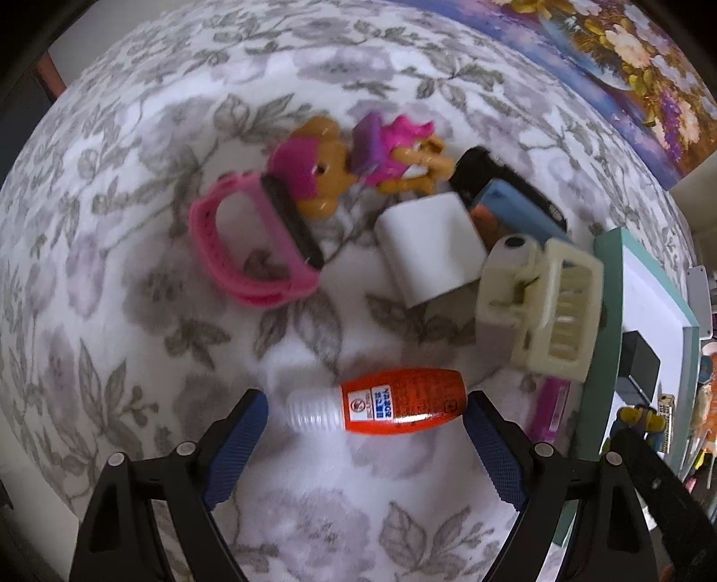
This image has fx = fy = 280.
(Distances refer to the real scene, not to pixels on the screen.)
What's the spatial distance between the spot at pixel 291,244 and the spot at pixel 459,318? Tell me briefly.

I get 8.5 cm.

What's the spatial distance between the spot at pixel 134,360 and the spot at pixel 495,424? Tell me briefly.

I get 16.8 cm.

What's the spatial distance between the spot at pixel 342,277 and the spot at pixel 300,535? Tell me briefly.

I get 13.6 cm.

So which is further, the spot at pixel 291,244 or the spot at pixel 459,318? Tell me briefly.

The spot at pixel 459,318, it's more distant.

Taking 5 cm as the threshold, is the spot at pixel 495,424 beyond it from the camera? Reply YES or NO.

YES

